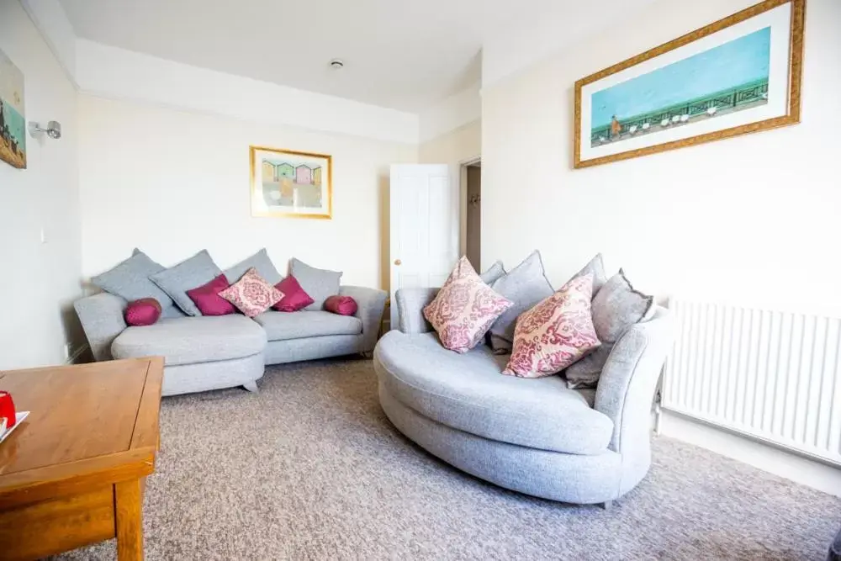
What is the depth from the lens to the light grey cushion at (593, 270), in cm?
206.6
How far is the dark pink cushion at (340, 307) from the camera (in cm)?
365.2
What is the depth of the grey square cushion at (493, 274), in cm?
262.9
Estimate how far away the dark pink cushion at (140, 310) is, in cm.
277.9
